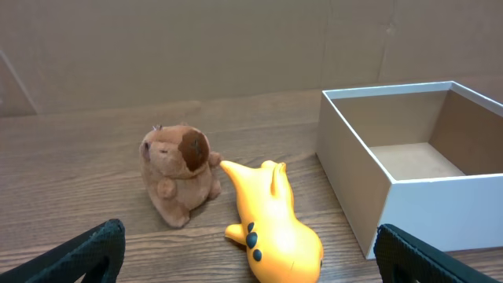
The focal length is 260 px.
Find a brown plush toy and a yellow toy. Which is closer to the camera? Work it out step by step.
Brown plush toy: pixel (178, 158), depth ≈ 25.7 cm
Yellow toy: pixel (281, 242), depth ≈ 20.1 cm
Depths: 20.1 < 25.7
Answer: yellow toy
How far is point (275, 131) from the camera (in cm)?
46.4
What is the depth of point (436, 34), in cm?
58.0
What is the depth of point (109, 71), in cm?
54.4
